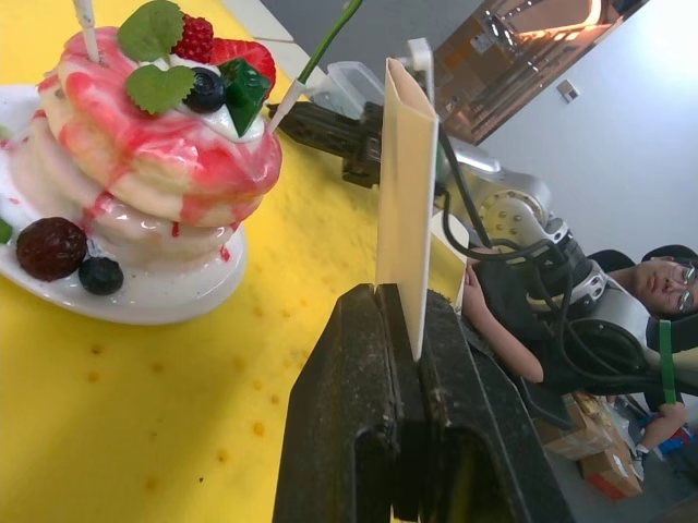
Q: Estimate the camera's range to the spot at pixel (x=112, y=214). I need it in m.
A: It's 0.14 m away.
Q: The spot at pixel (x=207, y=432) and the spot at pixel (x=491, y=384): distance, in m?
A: Looks like 0.12 m.
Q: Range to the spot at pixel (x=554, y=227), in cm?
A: It's 36 cm away.
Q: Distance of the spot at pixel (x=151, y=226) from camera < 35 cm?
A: yes
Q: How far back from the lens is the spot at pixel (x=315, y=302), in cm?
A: Somewhere near 24 cm.
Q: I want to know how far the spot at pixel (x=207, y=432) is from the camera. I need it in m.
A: Roughly 0.15 m from the viewpoint.
